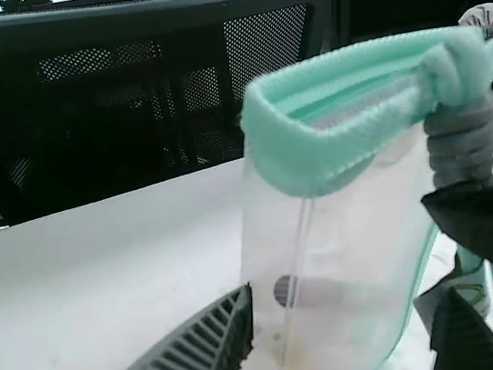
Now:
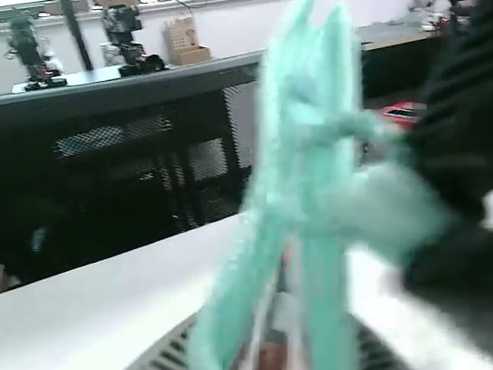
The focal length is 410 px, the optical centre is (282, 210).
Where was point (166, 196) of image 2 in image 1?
[156, 127]
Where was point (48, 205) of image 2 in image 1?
[32, 131]
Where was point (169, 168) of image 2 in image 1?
[161, 98]
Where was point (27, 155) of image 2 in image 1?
[7, 78]
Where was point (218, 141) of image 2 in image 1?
[214, 70]
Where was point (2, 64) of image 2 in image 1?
out of view
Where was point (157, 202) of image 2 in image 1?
[148, 133]
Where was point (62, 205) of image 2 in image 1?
[47, 132]
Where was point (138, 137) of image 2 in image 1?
[127, 63]
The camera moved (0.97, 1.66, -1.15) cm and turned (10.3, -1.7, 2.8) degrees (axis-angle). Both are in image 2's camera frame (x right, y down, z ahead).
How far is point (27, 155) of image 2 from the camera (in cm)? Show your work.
In image 1: (7, 78)
Lens distortion: small
Corrected for the turn = (7, 78) rotated by (-10.3, 1.7, -2.8) degrees = (30, 170)
Disparity in y = 170 − 155 = 15 px
Pixels from centre = 170 − 210 = -40 px
Depth = (focal length × move down − pixels from centre × move ahead) / disparity = (410 × 1.66 − (-40) × (-1.15)) / 15 = (680.6 − 46) / 15 = 634.6 / 15 = 42.3 cm
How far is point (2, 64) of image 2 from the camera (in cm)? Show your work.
In image 1: out of view, so can't triangulate
Depth ≈ 169.1 cm
